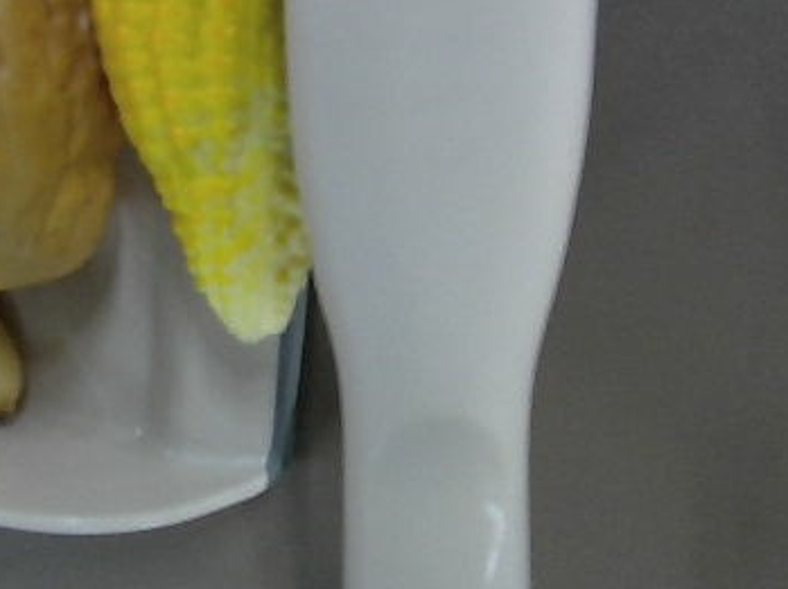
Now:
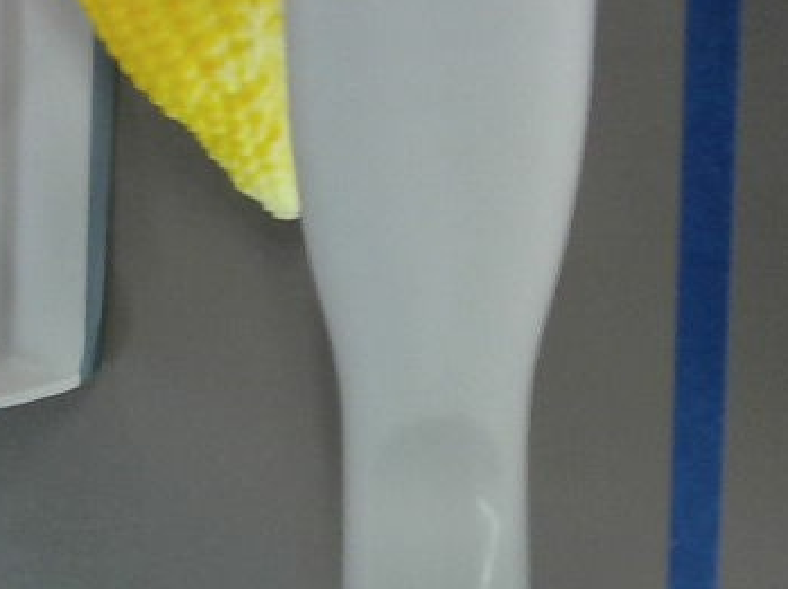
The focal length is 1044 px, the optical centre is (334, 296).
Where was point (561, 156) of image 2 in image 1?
moved
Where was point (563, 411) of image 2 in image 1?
out of view
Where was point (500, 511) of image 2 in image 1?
moved
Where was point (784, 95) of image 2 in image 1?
out of view
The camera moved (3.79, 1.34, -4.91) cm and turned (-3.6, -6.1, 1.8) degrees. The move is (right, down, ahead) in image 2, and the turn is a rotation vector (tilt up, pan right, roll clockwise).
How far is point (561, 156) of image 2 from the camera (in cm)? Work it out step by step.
Same point in image 1: it moved, so can't triangulate
Depth ~ 12.2 cm
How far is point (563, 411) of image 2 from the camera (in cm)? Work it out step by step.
Same point in image 1: out of view, so can't triangulate
Depth ~ 22.4 cm
